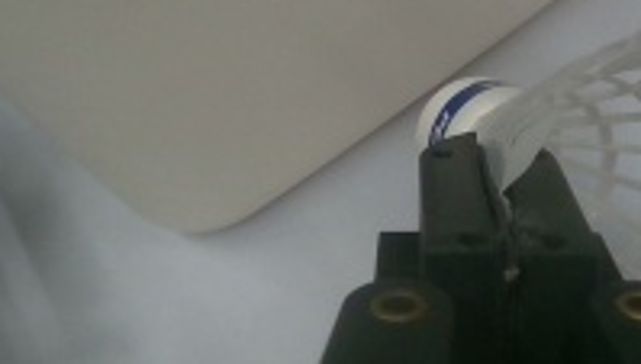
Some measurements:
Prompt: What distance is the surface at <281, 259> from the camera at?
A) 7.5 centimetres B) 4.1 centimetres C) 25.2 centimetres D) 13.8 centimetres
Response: C

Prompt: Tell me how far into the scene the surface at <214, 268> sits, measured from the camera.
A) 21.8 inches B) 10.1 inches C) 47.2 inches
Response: B

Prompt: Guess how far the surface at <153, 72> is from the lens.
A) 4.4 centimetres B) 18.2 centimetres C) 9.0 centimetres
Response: B

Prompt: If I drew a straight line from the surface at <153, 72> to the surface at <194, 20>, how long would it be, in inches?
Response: 0.7 inches

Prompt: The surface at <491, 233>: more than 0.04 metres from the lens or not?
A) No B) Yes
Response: B

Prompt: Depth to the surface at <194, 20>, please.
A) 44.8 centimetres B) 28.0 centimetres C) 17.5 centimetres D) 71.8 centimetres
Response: C

